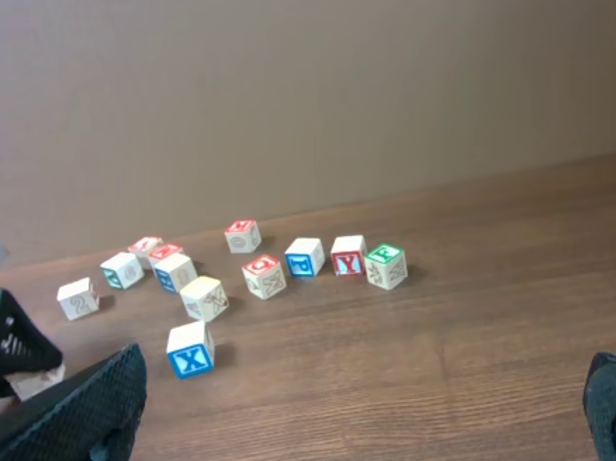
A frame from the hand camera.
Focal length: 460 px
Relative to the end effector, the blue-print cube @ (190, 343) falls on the left.
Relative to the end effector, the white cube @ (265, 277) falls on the left.
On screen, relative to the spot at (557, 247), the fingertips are lower.
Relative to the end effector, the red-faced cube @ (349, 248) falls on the left.
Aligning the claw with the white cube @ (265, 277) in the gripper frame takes 10.2 cm to the left and 18.1 cm down.
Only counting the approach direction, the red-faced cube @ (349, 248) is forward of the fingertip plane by 33.2 cm.
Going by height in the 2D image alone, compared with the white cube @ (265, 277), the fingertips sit lower.
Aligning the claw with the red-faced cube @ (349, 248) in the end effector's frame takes 1.9 cm to the left and 15.9 cm down.
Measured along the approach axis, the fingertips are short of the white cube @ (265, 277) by 31.0 cm.
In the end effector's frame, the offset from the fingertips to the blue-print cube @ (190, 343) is 14.2 cm to the left, 18.1 cm down and 21.4 cm forward.
